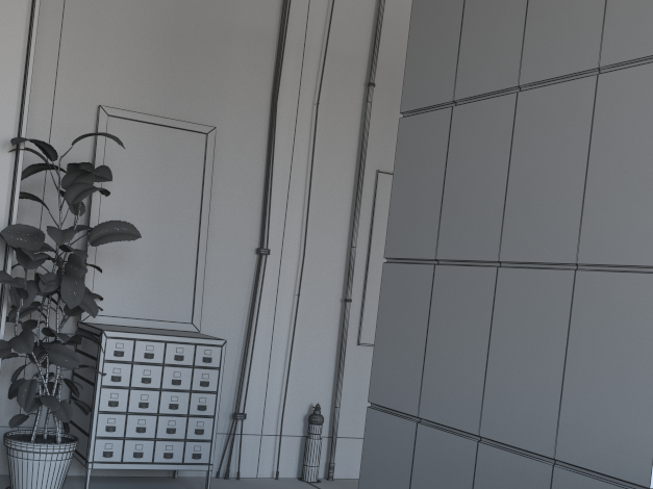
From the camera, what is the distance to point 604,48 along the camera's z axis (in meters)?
3.92

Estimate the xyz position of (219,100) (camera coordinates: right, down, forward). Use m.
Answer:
(-0.75, -1.00, 6.46)

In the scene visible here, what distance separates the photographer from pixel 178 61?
249 inches

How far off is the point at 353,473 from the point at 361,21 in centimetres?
341

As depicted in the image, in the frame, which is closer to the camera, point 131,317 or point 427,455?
point 427,455

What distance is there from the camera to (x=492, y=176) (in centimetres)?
446

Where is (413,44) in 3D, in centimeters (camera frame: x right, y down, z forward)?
(48, -111, 524)

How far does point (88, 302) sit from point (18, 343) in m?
0.57

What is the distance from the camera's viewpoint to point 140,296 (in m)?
6.06

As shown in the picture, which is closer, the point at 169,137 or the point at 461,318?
the point at 461,318

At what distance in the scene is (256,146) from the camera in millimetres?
6590

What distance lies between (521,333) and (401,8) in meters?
3.74

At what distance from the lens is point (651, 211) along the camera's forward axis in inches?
141

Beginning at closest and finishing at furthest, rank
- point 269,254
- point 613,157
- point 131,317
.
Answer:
point 613,157
point 131,317
point 269,254

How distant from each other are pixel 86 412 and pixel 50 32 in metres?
2.42

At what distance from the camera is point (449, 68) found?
490cm

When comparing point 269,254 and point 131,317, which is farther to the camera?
point 269,254

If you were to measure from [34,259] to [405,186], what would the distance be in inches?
79.2

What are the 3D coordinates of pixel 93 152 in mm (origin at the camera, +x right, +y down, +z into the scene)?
(-1528, -602, 6043)

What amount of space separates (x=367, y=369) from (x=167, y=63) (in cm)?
269

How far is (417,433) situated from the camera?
473 centimetres

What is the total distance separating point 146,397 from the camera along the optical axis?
18.1 feet

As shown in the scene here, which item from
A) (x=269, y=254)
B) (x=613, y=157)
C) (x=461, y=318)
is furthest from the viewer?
(x=269, y=254)
